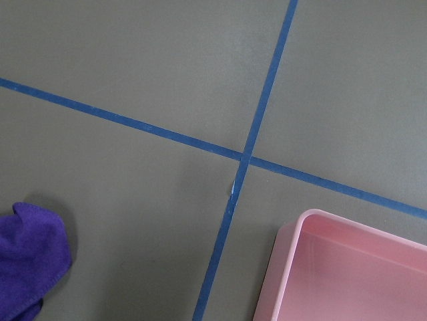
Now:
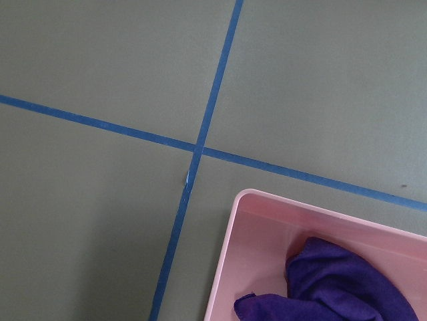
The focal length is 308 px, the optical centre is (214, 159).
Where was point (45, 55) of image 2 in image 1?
[89, 51]
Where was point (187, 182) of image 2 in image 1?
[232, 192]
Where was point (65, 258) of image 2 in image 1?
[102, 266]
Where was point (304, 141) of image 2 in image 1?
[359, 155]
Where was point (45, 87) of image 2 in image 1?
[88, 85]
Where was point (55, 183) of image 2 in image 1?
[94, 186]
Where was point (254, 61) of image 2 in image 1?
[307, 66]
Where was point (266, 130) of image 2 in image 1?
[318, 141]
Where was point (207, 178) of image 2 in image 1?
[253, 190]
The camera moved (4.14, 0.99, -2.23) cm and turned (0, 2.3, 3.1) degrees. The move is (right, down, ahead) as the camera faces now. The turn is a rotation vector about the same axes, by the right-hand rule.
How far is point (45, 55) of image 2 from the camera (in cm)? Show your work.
Match in image 1: (89, 51)
Lens distortion: small
With the camera's turn undone = (89, 51) rotated by (0, -2.3, -3.1) degrees = (69, 56)
Parallax in x = 69 − 45 = 24 px
Pixels from centre = 69 − 214 = -145 px
Depth = (focal length × move right − pixels from centre × move ahead) / parallax = (308 × 4.14 − (-145) × (-2.23)) / 24 = (1275.12 − 323.35) / 24 = 951.77 / 24 = 39.7 cm
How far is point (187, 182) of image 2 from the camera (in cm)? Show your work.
Match in image 1: (232, 192)
Lens distortion: small
With the camera's turn undone = (232, 192) rotated by (0, -2.3, -3.1) degrees = (221, 191)
Parallax in x = 221 − 187 = 34 px
Pixels from centre = 221 − 214 = 7 px
Depth = (focal length × move right − pixels from centre × move ahead) / parallax = (308 × 4.14 − 7 × (-2.23)) / 34 = (1275.12 − (-15.61)) / 34 = 1290.73 / 34 = 38.0 cm
